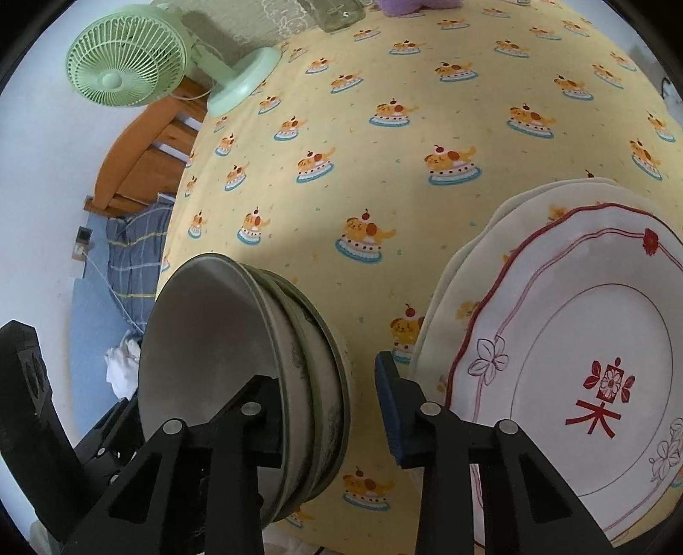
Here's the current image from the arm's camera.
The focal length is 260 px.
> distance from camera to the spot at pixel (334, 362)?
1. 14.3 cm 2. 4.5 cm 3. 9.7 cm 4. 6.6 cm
3
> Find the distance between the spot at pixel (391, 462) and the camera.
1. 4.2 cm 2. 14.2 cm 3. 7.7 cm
2
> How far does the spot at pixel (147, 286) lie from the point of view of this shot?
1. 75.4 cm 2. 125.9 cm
1
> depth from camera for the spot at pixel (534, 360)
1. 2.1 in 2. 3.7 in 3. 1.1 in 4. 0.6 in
2
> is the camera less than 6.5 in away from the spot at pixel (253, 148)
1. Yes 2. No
2
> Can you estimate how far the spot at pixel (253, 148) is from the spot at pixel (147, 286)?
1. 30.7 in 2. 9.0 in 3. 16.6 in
1
